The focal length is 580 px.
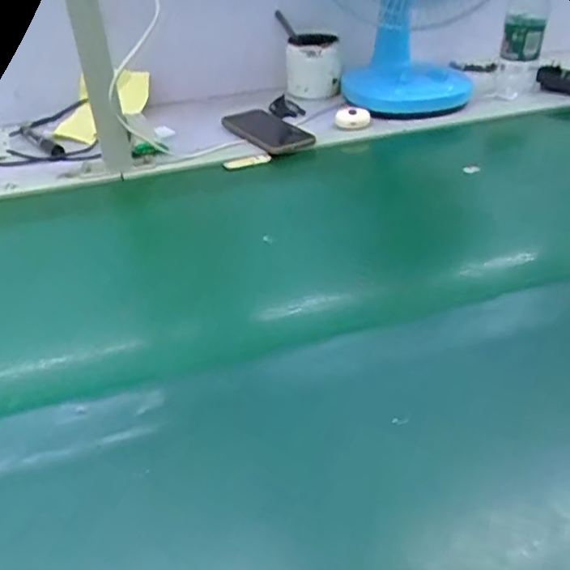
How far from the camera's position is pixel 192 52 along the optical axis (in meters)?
1.255

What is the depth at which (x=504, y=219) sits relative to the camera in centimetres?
99.6

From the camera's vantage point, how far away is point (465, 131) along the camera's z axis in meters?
0.894

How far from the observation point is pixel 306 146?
32.29 inches

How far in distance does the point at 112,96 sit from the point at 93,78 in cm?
2.9

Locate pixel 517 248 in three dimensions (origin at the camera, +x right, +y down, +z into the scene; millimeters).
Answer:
(430, -68, 1075)

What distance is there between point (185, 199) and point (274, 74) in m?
0.378

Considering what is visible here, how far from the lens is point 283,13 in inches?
38.32

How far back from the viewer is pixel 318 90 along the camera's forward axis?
0.964 m

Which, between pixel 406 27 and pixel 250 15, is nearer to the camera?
pixel 406 27

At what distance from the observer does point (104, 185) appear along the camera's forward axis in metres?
0.792

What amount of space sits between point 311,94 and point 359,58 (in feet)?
0.314

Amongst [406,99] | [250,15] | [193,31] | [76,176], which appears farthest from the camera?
[193,31]

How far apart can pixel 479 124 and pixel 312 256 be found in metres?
0.369

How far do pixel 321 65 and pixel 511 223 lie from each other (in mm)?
424

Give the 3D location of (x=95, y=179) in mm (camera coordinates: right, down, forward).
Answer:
(-249, -139, 764)

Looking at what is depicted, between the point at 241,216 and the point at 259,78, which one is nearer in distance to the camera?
the point at 241,216

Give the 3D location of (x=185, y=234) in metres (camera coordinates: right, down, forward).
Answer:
(-0.146, -0.075, 0.860)

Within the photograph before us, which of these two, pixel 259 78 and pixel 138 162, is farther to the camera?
pixel 259 78

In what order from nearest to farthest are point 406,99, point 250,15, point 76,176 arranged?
point 76,176 < point 406,99 < point 250,15

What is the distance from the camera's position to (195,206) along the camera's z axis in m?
0.821

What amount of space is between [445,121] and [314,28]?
0.265 meters

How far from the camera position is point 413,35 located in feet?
3.055
